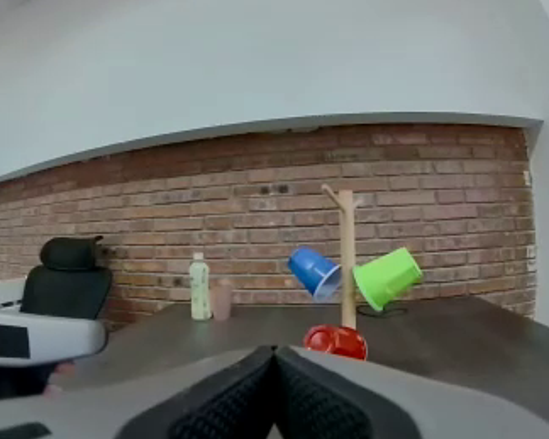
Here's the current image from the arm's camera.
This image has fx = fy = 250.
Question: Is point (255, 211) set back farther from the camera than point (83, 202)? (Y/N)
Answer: N

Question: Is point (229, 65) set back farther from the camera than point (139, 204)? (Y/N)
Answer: N

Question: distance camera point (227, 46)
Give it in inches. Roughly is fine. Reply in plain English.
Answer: The depth at point (227, 46) is 35 in.

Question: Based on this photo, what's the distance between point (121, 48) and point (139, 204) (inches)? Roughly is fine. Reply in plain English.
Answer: The real-world distance between point (121, 48) and point (139, 204) is approximately 31 in.

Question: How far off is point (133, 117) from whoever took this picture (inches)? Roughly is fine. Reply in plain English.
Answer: In camera coordinates, point (133, 117) has a depth of 37 in.

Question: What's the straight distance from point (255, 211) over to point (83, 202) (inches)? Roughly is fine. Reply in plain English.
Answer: The distance from point (255, 211) to point (83, 202) is 36 in.

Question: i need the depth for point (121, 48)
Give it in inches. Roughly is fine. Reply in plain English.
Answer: From the lens, point (121, 48) is about 39 in away.

